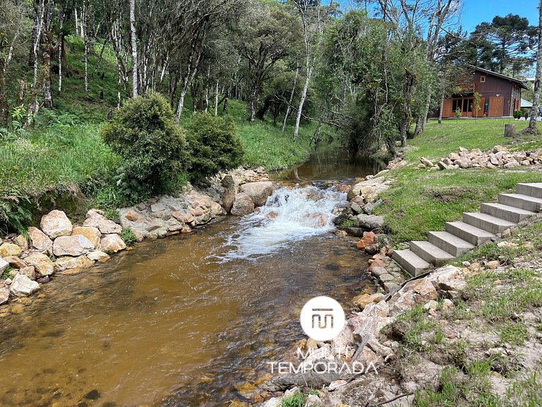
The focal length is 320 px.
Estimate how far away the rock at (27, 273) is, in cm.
657.8
